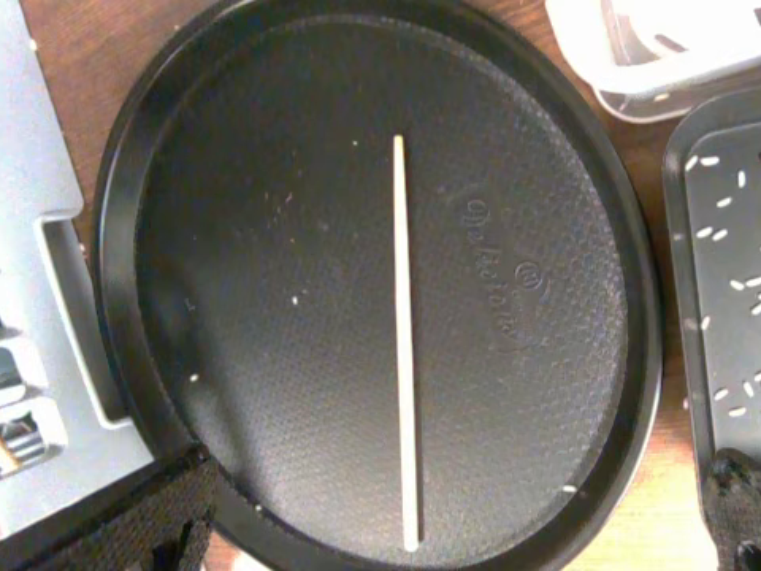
Distance from the fingertips to the chopstick @ (401, 237): 20 cm.
